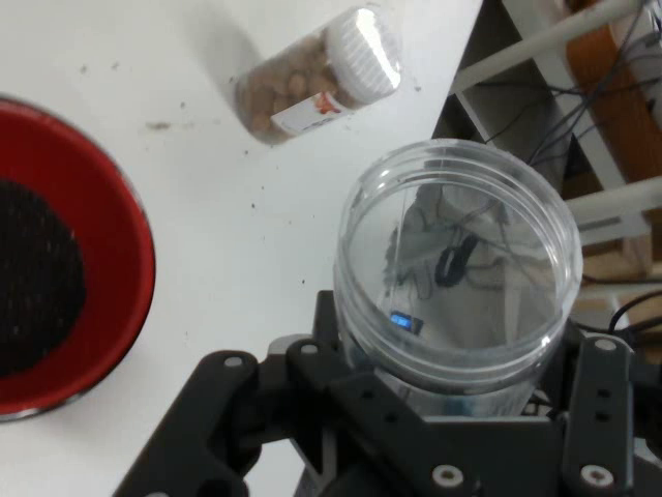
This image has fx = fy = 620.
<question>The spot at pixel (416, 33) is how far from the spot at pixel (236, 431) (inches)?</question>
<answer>Roughly 26.3 inches.</answer>
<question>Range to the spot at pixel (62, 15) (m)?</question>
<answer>0.405 metres, roughly.</answer>
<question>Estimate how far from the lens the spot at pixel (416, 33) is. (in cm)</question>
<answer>I'd estimate 72.6 centimetres.</answer>
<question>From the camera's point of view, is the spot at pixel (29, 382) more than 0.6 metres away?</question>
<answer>no</answer>
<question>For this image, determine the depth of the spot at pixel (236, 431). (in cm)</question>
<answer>The depth is 13.5 centimetres.</answer>
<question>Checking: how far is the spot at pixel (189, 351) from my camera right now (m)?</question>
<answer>It's 0.423 metres away.</answer>
